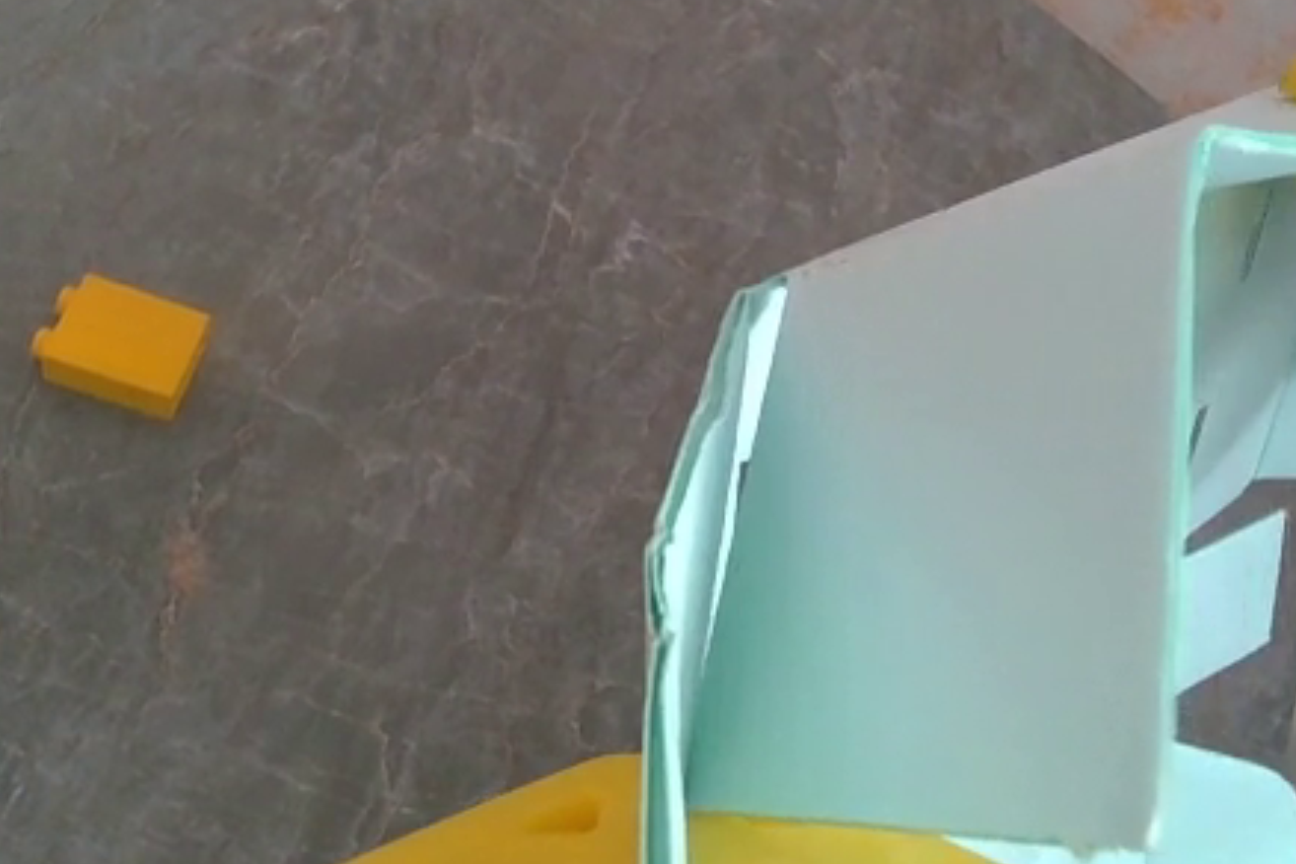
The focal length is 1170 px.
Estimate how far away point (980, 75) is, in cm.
61.5
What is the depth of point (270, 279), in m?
0.391
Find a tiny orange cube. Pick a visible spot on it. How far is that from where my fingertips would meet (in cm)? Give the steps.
Where the fingertips would meet: at (666, 812), depth ≈ 9.4 cm
Tiny orange cube: at (122, 347), depth ≈ 34.3 cm
Ahead = object depth - fingertip depth = 34.3 - 9.4 = 24.9 cm
Right of the fingertips ≈ -15.7 cm
Down from the fingertips ≈ -4.5 cm
Distance = sqrt(ahead^2 + right^2 + down^2) = sqrt(24.9^2 + (-15.7)^2 + (-4.5)^2) = 29.8 cm
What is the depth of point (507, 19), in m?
0.498
